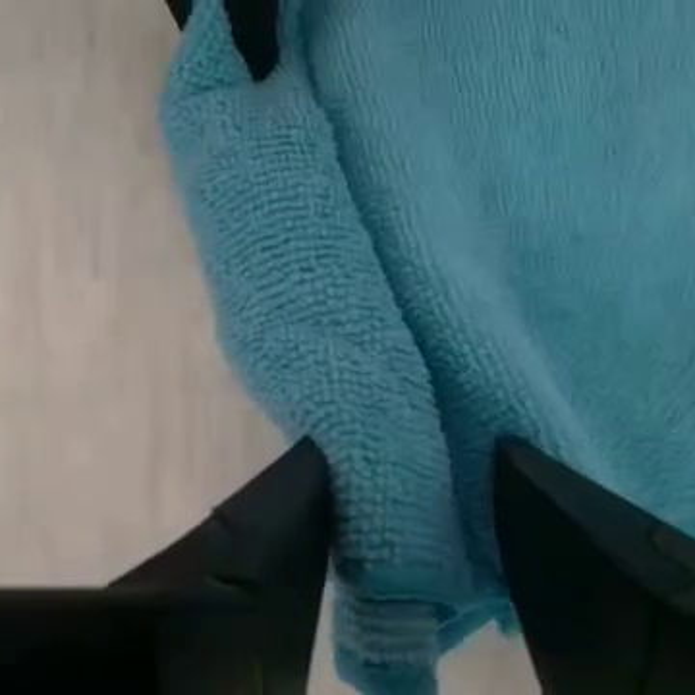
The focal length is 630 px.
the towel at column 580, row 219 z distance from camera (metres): 0.131
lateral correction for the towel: right
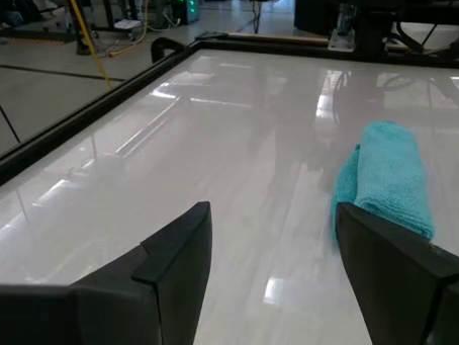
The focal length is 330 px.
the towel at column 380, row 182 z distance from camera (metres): 0.262
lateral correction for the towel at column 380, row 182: right
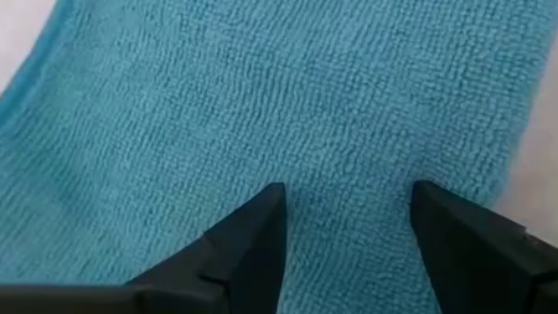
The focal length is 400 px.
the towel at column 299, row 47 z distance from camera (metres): 0.124
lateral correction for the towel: left
